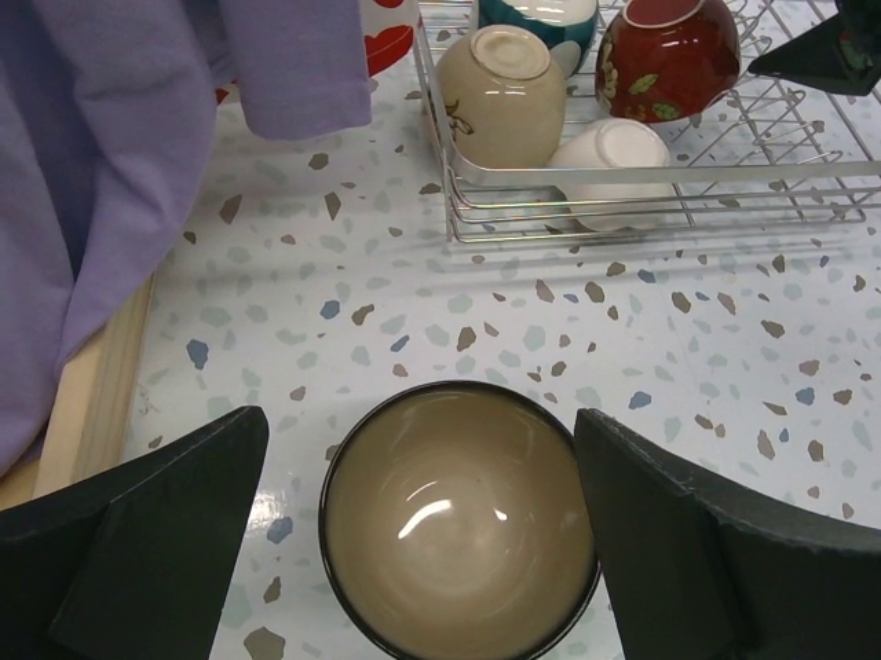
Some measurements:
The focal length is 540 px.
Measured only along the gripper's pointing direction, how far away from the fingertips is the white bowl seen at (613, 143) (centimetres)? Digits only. 28.1
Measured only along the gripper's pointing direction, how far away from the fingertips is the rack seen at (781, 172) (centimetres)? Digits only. 22.7
